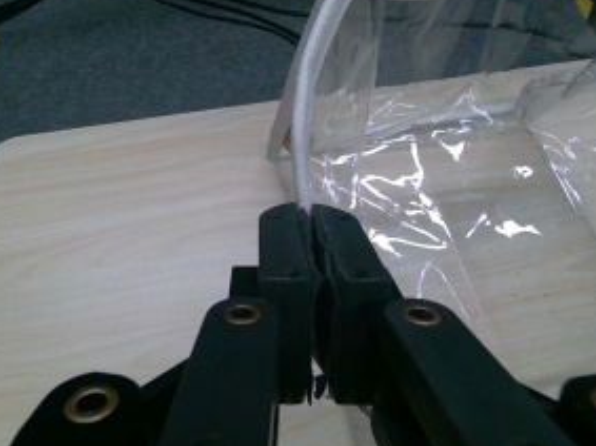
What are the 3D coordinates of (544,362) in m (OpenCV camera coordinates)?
(0.144, 0.082, 0.278)

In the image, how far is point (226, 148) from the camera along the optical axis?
334 millimetres

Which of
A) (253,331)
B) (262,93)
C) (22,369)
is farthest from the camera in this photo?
(262,93)

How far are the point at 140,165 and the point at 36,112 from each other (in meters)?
0.991

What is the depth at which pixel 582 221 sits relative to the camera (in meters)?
0.324

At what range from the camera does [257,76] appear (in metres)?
1.211

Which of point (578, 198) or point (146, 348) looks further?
point (578, 198)

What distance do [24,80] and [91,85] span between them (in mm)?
184

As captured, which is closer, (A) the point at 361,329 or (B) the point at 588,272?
(A) the point at 361,329

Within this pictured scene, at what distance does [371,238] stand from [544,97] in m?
0.195

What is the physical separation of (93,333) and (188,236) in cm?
8.3

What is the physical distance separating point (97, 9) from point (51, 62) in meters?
0.231

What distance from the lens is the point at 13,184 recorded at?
30.9 cm

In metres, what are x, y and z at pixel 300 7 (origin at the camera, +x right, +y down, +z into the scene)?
(0.004, -0.637, 1.347)

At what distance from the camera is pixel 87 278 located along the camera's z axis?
0.926ft

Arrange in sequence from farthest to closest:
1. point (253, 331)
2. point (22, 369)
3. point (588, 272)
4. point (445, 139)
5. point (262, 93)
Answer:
1. point (262, 93)
2. point (445, 139)
3. point (588, 272)
4. point (22, 369)
5. point (253, 331)

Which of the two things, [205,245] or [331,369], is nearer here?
[331,369]

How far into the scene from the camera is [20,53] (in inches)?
47.21

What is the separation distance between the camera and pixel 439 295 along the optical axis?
0.293 meters

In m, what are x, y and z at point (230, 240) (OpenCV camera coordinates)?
(-0.045, 0.012, 0.300)

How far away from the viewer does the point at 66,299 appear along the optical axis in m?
0.275

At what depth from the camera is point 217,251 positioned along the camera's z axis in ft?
0.974
